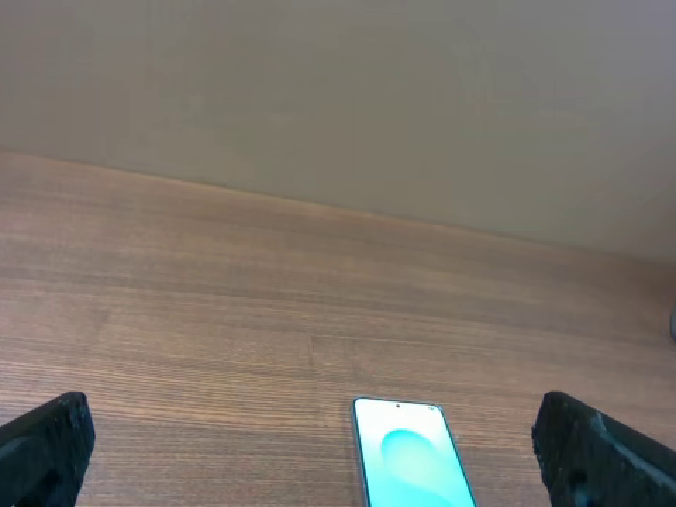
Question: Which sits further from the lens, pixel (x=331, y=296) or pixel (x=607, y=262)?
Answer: pixel (x=607, y=262)

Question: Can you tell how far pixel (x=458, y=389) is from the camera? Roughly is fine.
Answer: 38 cm

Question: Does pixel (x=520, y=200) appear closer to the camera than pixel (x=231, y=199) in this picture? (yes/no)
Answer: no

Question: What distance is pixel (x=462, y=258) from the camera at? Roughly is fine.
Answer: 60 cm

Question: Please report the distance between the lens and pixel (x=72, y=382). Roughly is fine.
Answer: 29 cm

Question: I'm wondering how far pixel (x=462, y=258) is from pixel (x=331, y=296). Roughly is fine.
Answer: 23 cm

